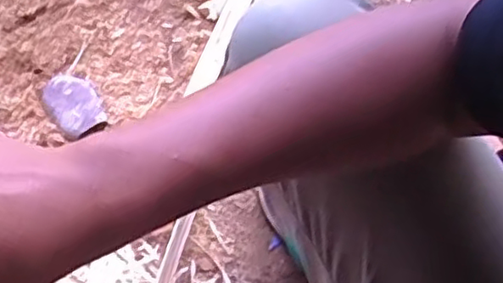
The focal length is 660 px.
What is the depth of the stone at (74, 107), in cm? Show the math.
Opposite edges: (56, 75), (89, 134)
Real size: about 9.5 cm
Apparent size = sqrt((89 - 56)^2 + (134 - 75)^2) = 68 px
Depth = focal length * real size / apparent size = 660 * 9.5 / 68 = 92.2 cm
